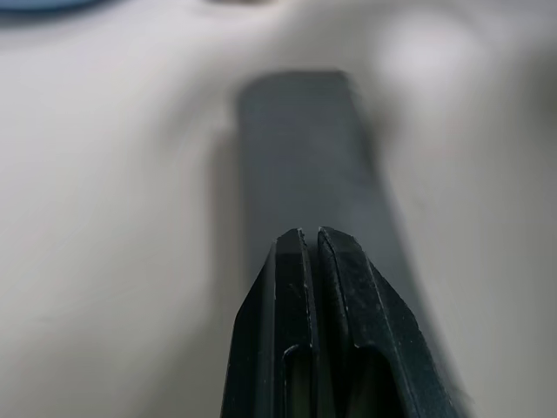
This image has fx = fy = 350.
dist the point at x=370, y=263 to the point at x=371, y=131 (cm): 11.0
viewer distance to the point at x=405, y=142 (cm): 16.6
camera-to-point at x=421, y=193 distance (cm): 14.9
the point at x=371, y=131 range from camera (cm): 16.7
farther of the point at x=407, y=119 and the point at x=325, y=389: point at x=407, y=119
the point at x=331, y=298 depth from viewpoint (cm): 6.9
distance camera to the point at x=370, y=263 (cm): 7.3
